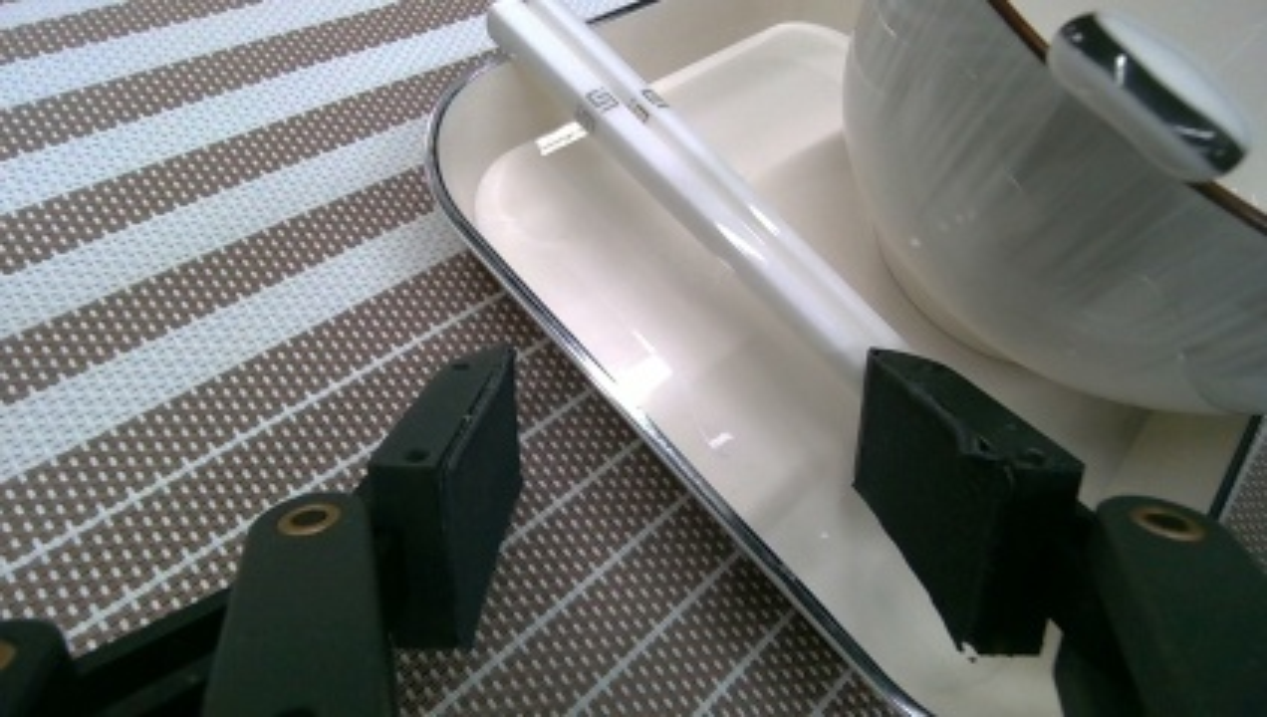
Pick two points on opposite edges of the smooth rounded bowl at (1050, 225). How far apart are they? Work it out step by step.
Real span ≈ 8.4 cm
Edges: (845, 64), (1257, 410)
Span in pixels = √((1257 − 845)² + (410 − 64)²) = 538 px
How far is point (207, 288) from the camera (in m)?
0.11
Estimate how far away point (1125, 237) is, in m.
0.08
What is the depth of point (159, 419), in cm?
9.9
